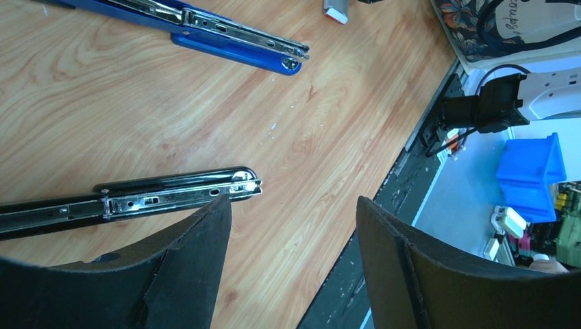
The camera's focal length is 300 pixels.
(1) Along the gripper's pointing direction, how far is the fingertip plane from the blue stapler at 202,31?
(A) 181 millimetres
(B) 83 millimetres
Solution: A
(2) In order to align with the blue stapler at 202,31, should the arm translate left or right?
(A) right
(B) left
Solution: B
